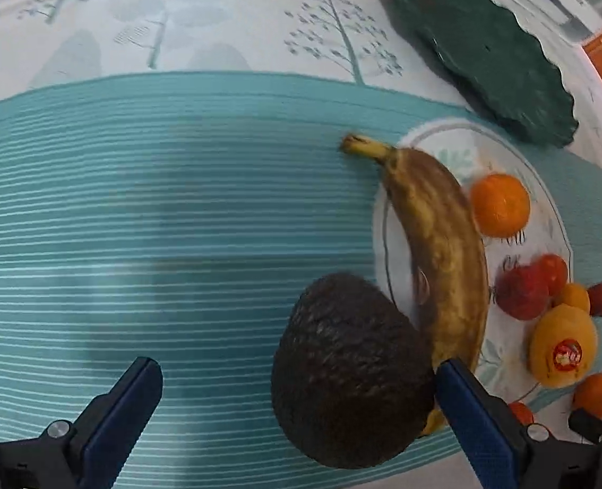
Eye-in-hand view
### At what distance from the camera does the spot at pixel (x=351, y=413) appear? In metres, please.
The depth is 0.091 metres.

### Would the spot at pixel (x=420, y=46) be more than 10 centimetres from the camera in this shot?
Yes

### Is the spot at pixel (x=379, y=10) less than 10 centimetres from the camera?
No

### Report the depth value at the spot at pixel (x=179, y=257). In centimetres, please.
About 13.8 centimetres.

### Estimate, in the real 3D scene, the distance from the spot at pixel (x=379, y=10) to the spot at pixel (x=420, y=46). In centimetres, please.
It comes to 4.9 centimetres.

